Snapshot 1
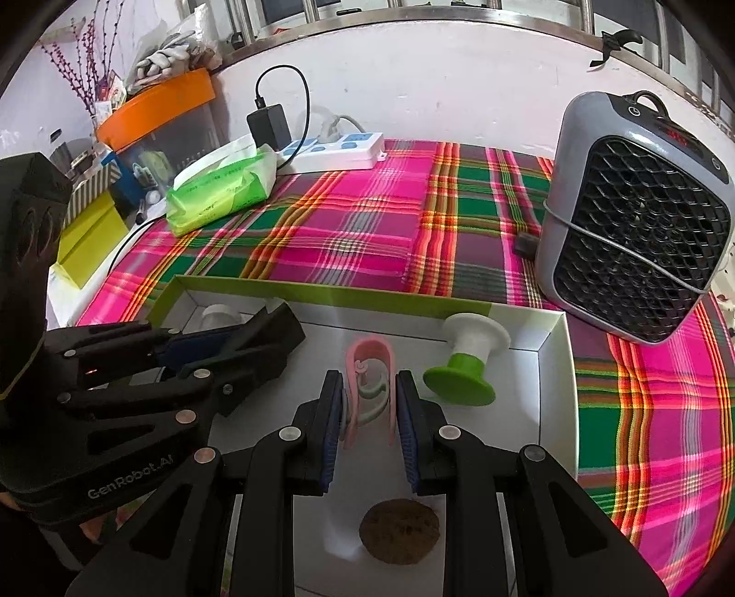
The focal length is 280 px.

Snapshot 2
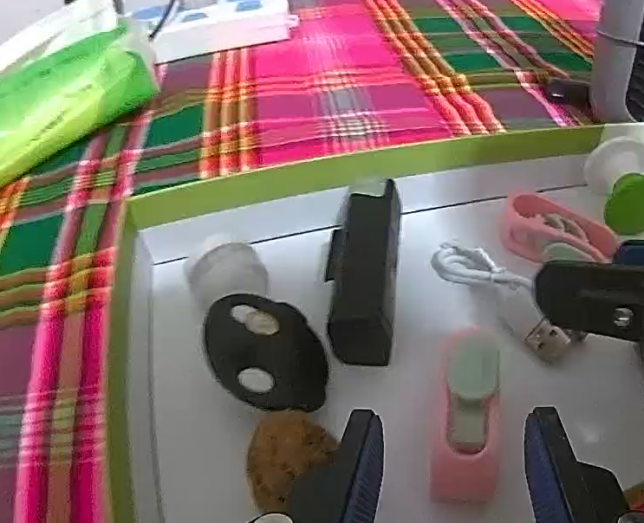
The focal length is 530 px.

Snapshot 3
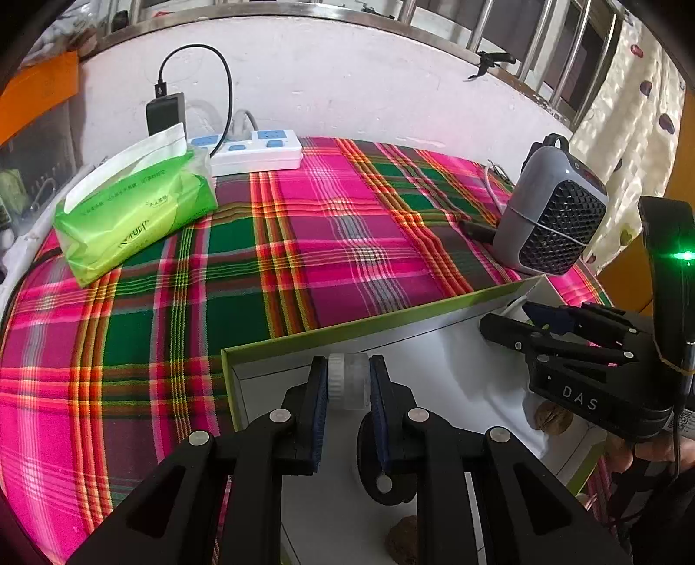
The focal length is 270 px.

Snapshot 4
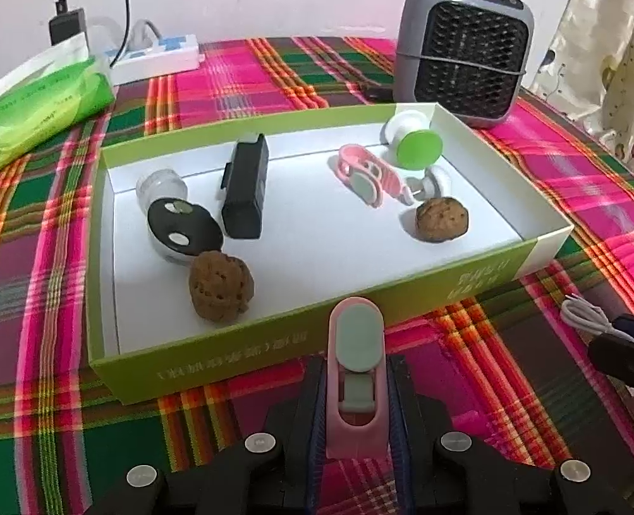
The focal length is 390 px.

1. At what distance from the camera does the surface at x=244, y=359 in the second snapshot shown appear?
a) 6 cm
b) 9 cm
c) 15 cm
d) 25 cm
c)
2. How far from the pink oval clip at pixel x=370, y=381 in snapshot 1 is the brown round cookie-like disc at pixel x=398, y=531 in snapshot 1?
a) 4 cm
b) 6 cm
b)
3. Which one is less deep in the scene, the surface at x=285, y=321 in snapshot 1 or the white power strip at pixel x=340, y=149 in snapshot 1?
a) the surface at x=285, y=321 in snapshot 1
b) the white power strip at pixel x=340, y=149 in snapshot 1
a)
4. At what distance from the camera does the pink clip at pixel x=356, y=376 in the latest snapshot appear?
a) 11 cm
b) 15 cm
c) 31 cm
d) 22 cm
a)
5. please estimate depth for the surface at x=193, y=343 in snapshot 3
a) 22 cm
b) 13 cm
b)
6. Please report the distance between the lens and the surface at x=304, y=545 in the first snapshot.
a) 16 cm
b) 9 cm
b)
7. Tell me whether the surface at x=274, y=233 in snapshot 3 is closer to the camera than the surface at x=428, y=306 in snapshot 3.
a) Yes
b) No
b)
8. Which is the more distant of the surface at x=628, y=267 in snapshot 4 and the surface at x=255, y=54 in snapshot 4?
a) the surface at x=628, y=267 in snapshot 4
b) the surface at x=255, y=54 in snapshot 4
b)
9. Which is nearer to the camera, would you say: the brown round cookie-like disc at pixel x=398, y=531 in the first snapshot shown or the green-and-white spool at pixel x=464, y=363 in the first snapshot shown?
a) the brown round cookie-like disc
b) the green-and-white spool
a)
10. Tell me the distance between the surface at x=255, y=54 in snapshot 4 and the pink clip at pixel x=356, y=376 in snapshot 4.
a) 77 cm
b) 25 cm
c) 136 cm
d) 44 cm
d)
